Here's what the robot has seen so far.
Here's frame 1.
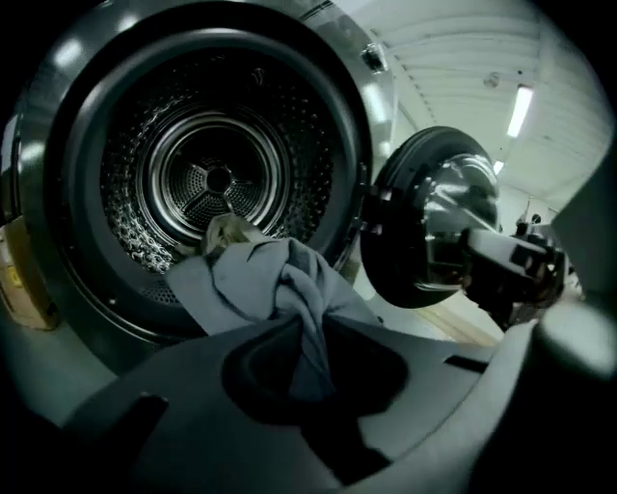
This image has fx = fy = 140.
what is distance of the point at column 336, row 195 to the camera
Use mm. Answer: Close to 275mm.
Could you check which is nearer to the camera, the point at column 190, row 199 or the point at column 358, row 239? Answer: It looks like the point at column 358, row 239 is nearer.
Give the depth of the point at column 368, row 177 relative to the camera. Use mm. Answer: I'd say 252mm.
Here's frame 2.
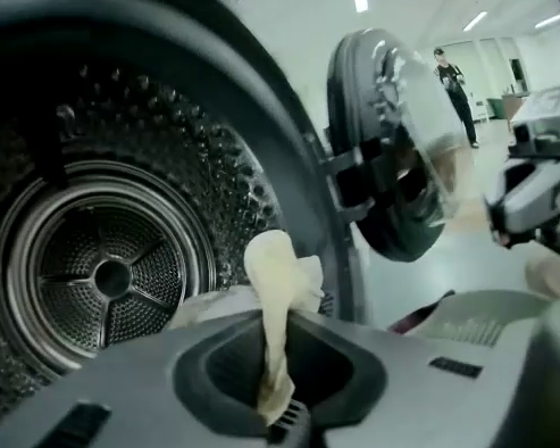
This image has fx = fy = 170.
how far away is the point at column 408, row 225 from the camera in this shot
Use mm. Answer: 253mm.
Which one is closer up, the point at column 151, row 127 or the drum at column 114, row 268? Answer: Going with the point at column 151, row 127.
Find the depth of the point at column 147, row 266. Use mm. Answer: 382mm from the camera.
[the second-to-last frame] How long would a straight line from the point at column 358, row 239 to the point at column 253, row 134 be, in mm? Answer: The distance is about 548mm.
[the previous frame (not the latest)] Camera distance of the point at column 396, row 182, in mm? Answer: It's about 217mm away.
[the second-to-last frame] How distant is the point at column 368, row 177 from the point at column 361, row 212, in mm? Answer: 71mm or so.
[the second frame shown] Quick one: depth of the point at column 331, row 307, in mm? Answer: 210mm or so.
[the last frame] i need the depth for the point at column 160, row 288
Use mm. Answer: About 399mm.
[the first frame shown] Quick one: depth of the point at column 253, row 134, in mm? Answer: I'd say 458mm.
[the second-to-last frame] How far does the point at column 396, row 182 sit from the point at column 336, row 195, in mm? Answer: Close to 113mm.
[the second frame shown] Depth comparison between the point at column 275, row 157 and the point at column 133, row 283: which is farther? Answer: That would be the point at column 133, row 283.
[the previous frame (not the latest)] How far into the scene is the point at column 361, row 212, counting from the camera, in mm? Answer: The point at column 361, row 212 sits about 271mm away.
